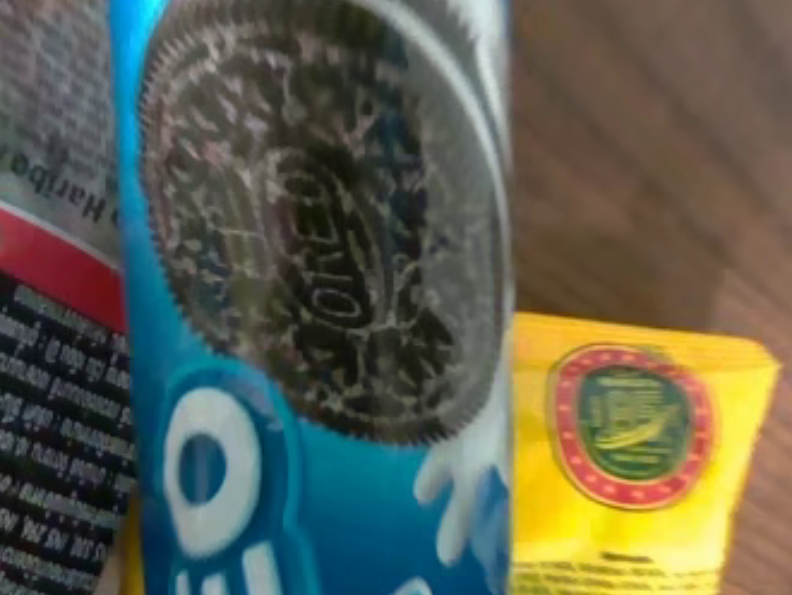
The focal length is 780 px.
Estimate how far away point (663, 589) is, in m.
0.124
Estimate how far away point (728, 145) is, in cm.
14.7
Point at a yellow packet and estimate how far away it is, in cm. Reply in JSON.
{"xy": [637, 401], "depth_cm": 12.3}
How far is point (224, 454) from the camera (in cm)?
7.7
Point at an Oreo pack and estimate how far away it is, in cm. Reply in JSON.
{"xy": [310, 70], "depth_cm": 6.9}
